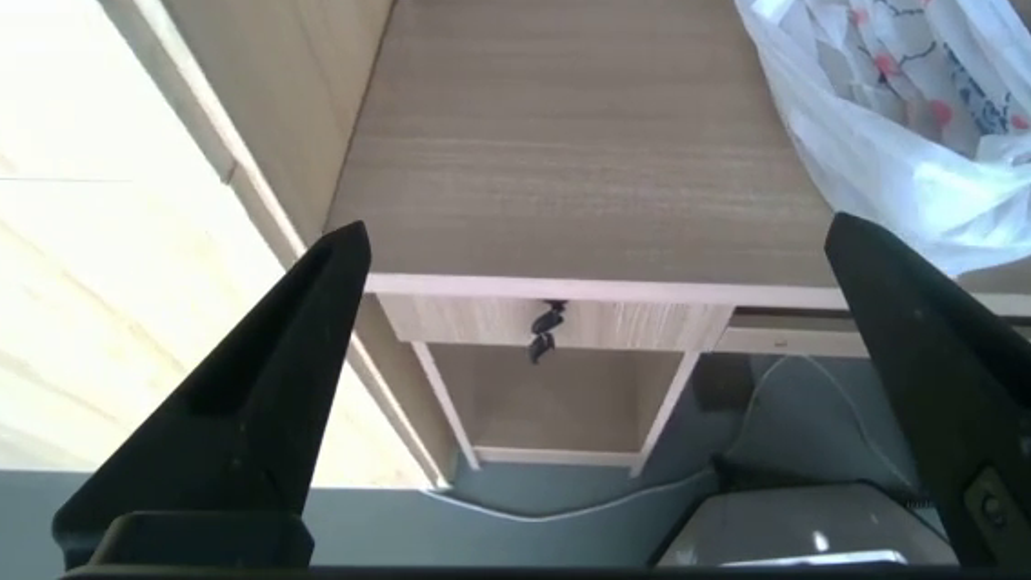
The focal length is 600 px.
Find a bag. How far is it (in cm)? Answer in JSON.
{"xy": [904, 90], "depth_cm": 52.4}
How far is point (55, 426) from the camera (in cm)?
73.5
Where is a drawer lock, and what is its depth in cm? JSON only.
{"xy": [544, 330], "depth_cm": 46.9}
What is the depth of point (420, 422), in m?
0.778
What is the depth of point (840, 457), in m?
1.061
